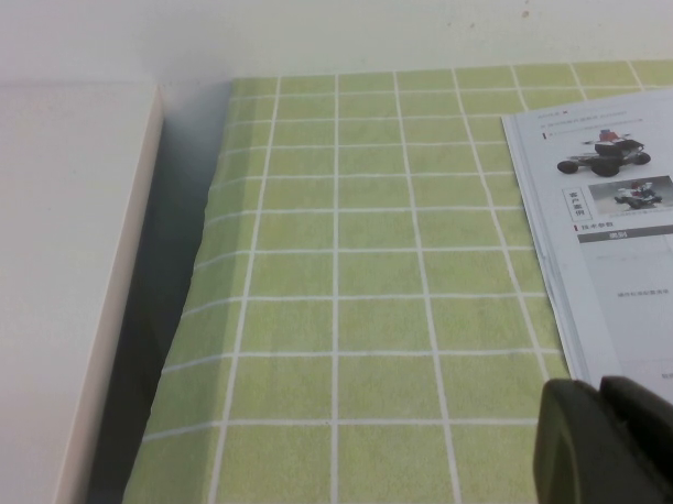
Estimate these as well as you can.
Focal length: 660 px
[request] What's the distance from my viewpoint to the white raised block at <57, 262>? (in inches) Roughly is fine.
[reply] 16 inches
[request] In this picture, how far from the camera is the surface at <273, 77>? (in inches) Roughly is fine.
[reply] 23 inches
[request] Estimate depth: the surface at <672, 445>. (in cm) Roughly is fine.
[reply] 9 centimetres
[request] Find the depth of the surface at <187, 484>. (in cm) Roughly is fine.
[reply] 29 centimetres
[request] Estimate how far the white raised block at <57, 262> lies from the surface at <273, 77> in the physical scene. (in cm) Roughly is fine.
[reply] 26 centimetres
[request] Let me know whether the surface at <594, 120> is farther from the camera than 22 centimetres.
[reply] Yes
